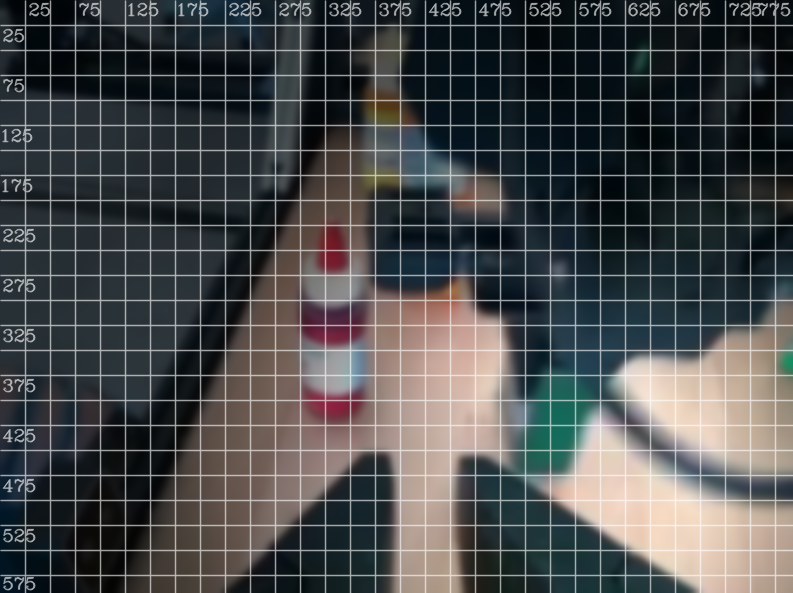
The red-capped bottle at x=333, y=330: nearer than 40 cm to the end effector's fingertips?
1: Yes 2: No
1
